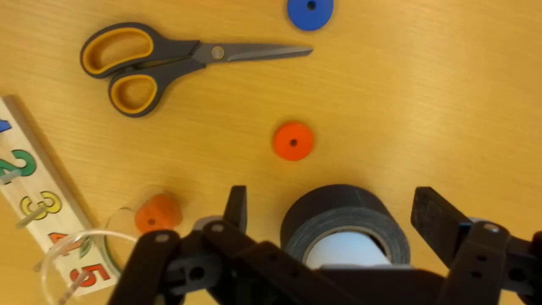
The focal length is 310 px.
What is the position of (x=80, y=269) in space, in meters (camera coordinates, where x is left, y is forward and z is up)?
(0.205, 0.332, -0.123)

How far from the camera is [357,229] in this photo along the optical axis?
28.0cm

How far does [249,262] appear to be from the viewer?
0.290 feet

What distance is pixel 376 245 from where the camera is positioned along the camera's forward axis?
10.84 inches

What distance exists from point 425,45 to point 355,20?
6.7cm

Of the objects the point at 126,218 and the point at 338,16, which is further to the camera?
the point at 126,218

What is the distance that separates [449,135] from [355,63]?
0.12m

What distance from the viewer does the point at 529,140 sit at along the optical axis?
0.30m

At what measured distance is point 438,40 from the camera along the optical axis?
0.27 metres

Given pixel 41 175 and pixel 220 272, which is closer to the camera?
pixel 220 272

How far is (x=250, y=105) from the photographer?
289mm

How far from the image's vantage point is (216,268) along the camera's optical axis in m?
0.11

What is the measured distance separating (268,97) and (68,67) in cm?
17.9

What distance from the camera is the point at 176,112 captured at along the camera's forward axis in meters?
0.29

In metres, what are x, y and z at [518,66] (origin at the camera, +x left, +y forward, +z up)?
(-0.221, 0.280, 0.079)

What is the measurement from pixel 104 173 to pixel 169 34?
0.499 feet

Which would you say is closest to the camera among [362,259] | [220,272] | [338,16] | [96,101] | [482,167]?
[220,272]

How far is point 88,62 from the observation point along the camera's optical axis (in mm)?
265

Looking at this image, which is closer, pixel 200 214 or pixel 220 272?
pixel 220 272

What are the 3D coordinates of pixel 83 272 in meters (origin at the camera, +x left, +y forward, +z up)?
(0.201, 0.331, -0.126)

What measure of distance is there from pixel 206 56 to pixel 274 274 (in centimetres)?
22.4

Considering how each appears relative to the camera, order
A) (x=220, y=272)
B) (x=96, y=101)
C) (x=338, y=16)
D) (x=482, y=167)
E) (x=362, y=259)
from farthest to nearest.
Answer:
1. (x=482, y=167)
2. (x=96, y=101)
3. (x=338, y=16)
4. (x=362, y=259)
5. (x=220, y=272)

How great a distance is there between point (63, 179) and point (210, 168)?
0.485 feet
